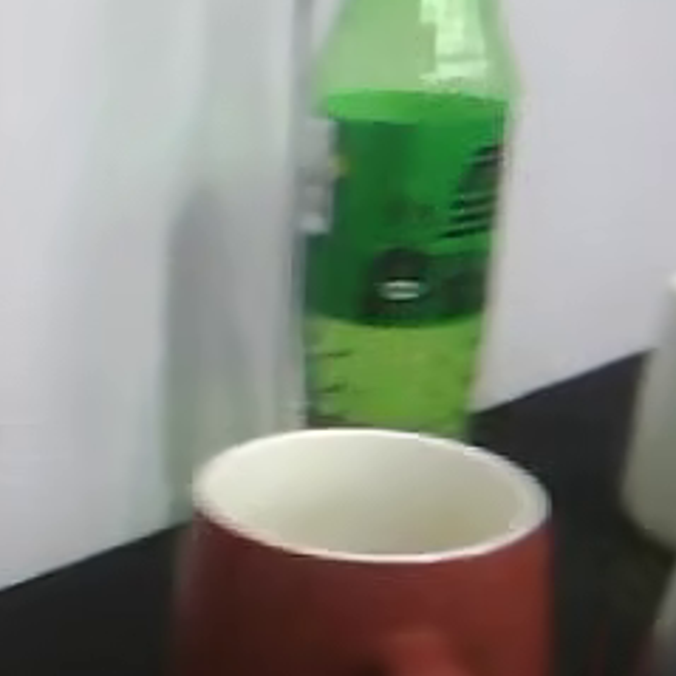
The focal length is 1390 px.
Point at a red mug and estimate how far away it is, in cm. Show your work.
Pixel: (363, 581)
Endpoints: (176, 618), (550, 618)
Span in pixels = 550 - 176 = 374 px
Physical span ≈ 8.3 cm
Depth = focal length × physical span / span in pixels = 1390 × 8.3 / 374 = 30.8 cm
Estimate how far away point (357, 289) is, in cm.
41.1
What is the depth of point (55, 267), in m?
0.438
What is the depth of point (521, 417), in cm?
61.4
